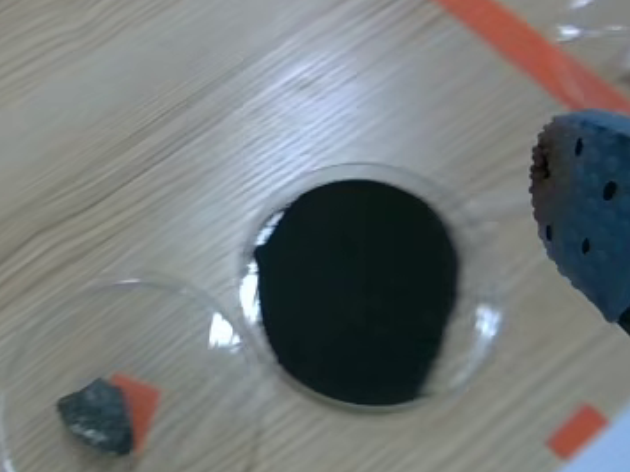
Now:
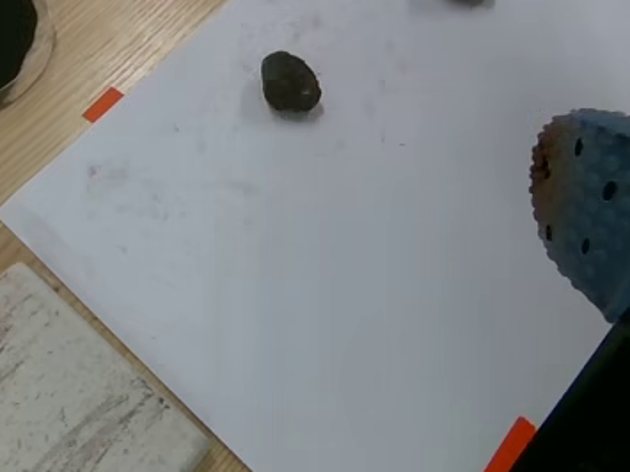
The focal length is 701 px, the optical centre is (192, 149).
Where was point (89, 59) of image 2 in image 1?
[546, 347]
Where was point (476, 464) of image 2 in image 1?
out of view
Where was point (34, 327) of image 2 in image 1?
out of view
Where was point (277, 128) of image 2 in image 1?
out of view
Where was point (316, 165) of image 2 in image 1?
out of view
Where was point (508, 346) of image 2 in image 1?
out of view
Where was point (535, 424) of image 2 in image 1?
out of view
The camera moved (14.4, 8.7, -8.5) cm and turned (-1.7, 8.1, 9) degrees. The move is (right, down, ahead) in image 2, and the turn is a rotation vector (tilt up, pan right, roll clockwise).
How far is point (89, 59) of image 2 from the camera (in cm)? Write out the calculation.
Match in image 1: (546, 347)
Lens distortion: small
With the camera's turn undone = (546, 347) rotated by (1.7, -8.1, -9) degrees = (450, 267)
Parallax in x = 450 − 89 = 361 px
Pixels from centre = 450 − 192 = 258 px
Depth = (focal length × move right − pixels from centre × move ahead) / parallax = (701 × 14.4 − 258 × (-8.5)) / 361 = (10094.4 − (-2193)) / 361 = 12287.4 / 361 = 34.0 cm
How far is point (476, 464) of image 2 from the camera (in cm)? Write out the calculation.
Match in image 1: out of view, so can't triangulate
Depth by eye ≈ 24.0 cm
